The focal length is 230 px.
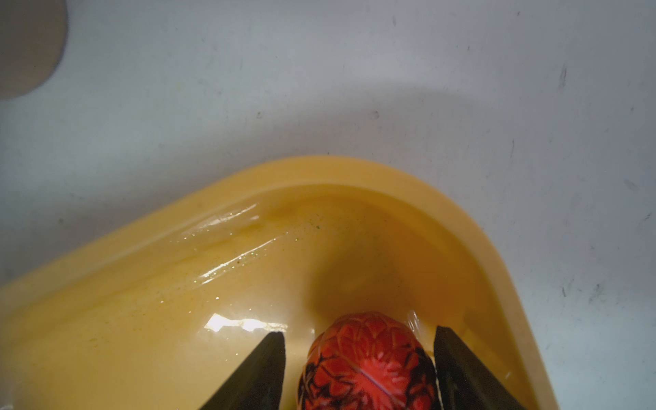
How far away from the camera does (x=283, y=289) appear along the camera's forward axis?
0.11 metres

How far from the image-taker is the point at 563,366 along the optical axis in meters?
0.13

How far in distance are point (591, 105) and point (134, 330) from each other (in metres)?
0.26

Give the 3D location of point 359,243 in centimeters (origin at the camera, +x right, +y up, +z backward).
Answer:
(1.2, -1.5, -11.3)

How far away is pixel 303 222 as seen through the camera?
110 mm

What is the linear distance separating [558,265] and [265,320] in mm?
162

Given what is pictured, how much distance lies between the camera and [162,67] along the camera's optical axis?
0.11m

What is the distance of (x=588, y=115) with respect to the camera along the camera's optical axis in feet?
0.40

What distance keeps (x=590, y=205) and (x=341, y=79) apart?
150 mm

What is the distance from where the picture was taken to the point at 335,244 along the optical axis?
11.2cm

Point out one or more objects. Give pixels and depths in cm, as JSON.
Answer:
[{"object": "red patterned bauble", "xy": [368, 363], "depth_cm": 7.3}]

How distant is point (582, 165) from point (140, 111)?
0.747 feet

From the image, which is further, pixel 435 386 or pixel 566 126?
pixel 566 126

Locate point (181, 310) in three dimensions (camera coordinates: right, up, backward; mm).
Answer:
(-76, -46, -113)

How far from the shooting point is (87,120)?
108 millimetres

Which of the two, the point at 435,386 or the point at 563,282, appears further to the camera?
the point at 563,282

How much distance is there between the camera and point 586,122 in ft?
0.40

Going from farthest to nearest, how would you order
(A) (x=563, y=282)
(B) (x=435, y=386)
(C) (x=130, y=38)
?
(A) (x=563, y=282) > (C) (x=130, y=38) > (B) (x=435, y=386)
